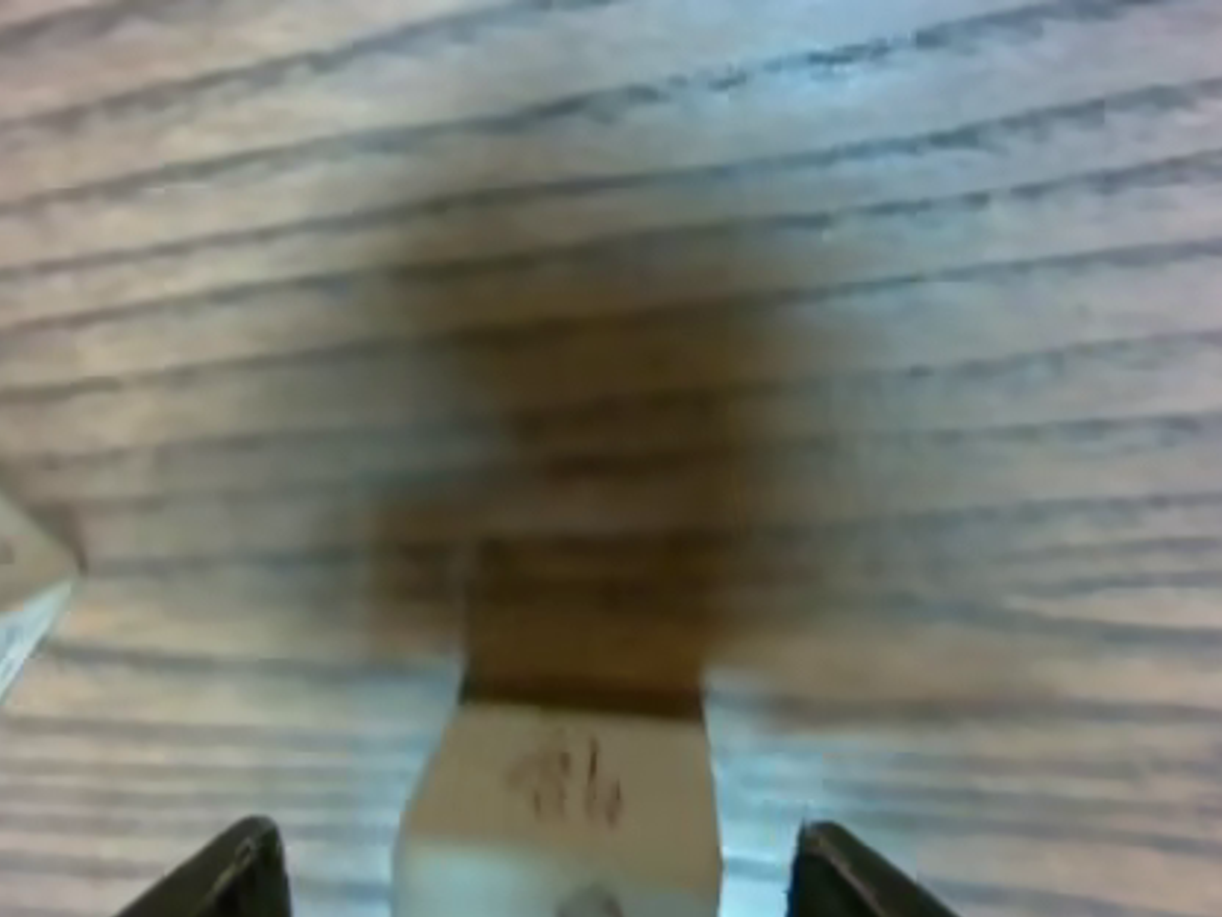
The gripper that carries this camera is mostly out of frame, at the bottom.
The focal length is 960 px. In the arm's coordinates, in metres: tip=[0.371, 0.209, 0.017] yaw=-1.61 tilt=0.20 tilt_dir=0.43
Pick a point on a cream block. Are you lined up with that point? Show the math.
Cream block: at (562, 880)
Where the gripper would land: (530, 874)
Gap right in the picture ~ 0.004 m
Gap up in the picture ~ 0.006 m
Picture right, in the arm's axes = (cos(yaw), sin(yaw)) = (cos(-1.61), sin(-1.61)) = (-0.039, -0.999)
Picture up, in the arm's axes = (-sin(yaw), cos(yaw)) = (0.999, -0.039)
Move = gap right * picture right + gap up * picture up = 0.004 * (-0.039, -0.999) + 0.006 * (0.999, -0.039) = (0.006, -0.004) m
Goal = tip + move = (0.371, 0.209) + (0.006, -0.004) = (0.377, 0.205) m
Length of the move = sqrt(0.006**2 + (-0.004)**2) = 0.007 m
Lined up (within 0.02 m)? 0.007 < 0.02, so yes
